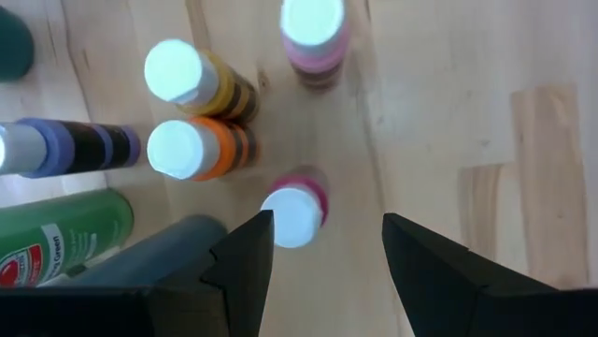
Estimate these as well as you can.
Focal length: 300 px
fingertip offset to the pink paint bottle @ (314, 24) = 0.005 m left, then 0.069 m up, then 0.040 m forward
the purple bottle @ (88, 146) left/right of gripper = left
